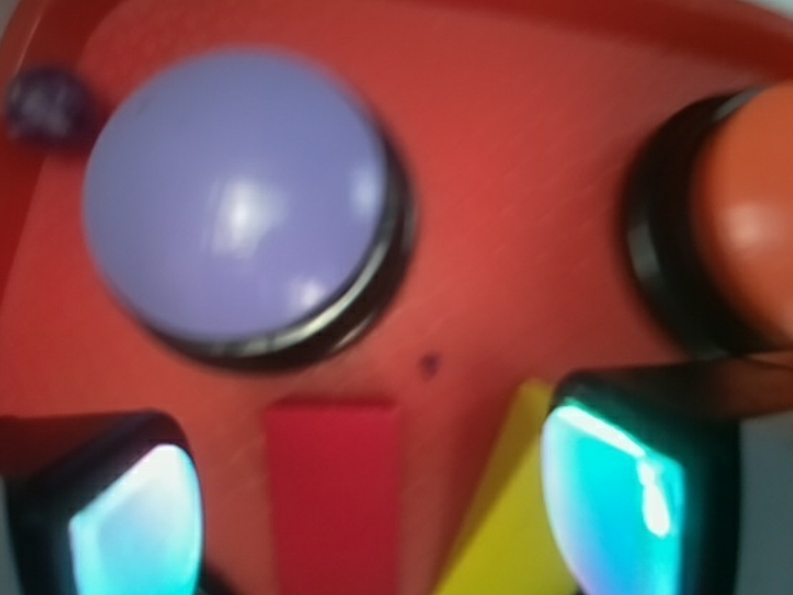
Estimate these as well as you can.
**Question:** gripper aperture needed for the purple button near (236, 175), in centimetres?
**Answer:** 6.9 centimetres

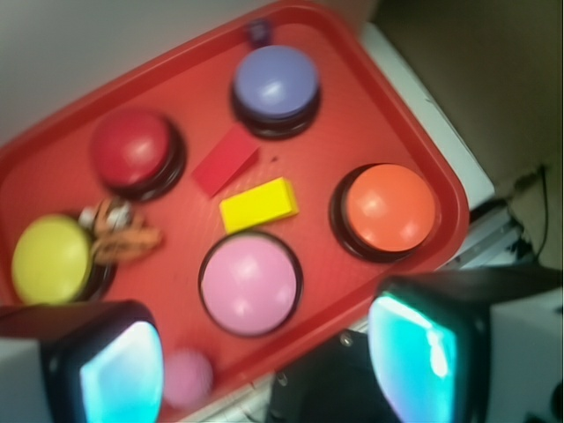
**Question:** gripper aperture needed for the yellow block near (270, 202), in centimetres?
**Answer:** 3.0 centimetres

